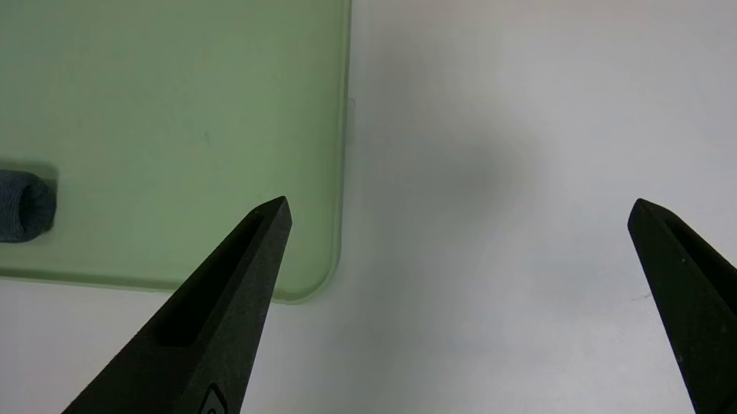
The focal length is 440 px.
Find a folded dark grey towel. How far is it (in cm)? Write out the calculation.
Location: (11, 205)
Opposite edges: (18, 171), (18, 242)
Size in pixels = 242 - 171 = 71 px
Real size ≈ 5.2 cm
Distance from the camera = focal length * real size / size in pixels = 440 * 5.2 / 71 = 32.2 cm
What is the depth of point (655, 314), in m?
0.267
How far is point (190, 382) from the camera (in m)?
0.067
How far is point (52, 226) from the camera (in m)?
0.346
